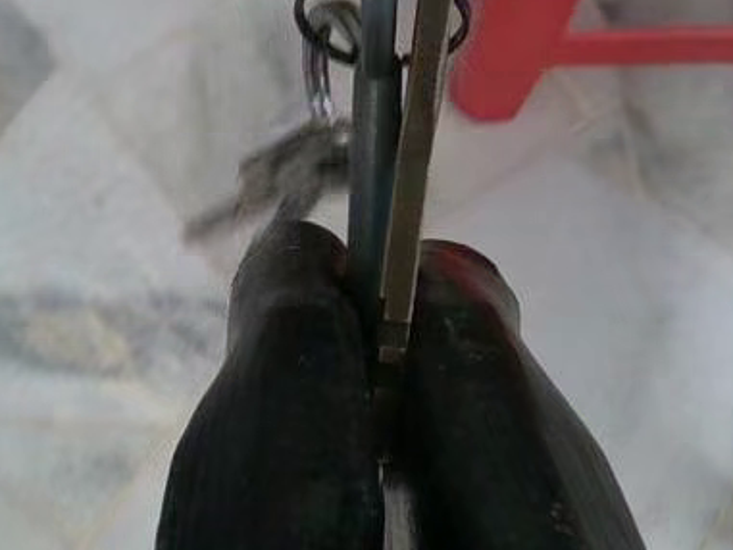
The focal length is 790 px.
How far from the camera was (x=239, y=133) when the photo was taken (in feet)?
2.387

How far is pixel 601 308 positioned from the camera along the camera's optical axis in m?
0.679

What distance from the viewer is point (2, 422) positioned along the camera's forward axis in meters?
0.690

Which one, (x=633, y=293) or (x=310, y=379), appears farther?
(x=633, y=293)

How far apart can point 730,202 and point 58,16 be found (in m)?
0.661

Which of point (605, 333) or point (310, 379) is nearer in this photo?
point (310, 379)

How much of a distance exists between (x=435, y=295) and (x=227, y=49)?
2.364 feet

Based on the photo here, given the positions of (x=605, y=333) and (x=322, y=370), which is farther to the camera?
(x=605, y=333)

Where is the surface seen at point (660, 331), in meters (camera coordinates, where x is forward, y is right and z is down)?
(0.673, 0.242, 0.046)

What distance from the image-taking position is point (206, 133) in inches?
28.73

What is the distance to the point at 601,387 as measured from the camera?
0.666 meters

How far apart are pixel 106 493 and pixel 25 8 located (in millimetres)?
491

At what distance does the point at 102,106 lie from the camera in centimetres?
74.3

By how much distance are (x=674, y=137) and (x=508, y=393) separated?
701 millimetres

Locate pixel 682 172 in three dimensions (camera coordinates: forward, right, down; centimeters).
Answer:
(69.9, 27.3, -9.0)

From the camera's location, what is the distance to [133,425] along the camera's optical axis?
682mm

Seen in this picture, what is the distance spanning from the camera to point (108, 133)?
2.418ft

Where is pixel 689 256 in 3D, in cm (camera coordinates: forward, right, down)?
(68.4, 27.2, -1.7)

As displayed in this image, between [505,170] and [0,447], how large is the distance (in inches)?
20.13

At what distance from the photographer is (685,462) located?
2.129ft

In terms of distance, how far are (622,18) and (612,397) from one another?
34.1cm
